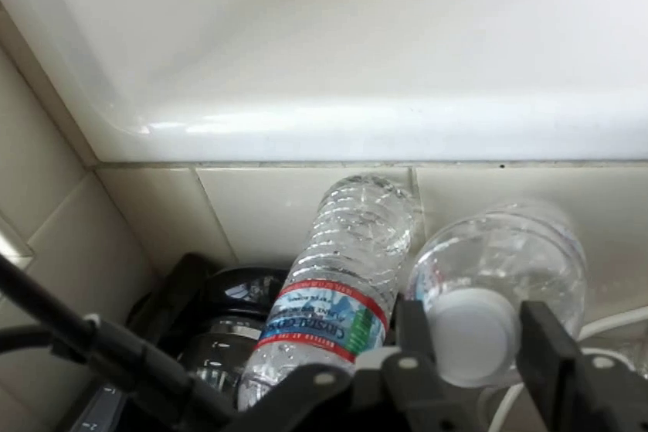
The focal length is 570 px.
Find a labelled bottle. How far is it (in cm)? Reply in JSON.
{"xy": [329, 315], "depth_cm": 27.7}
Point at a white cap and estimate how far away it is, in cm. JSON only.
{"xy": [473, 319], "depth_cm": 16.3}
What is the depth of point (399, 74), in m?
0.326
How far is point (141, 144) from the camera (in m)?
0.387
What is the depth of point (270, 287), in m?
0.415
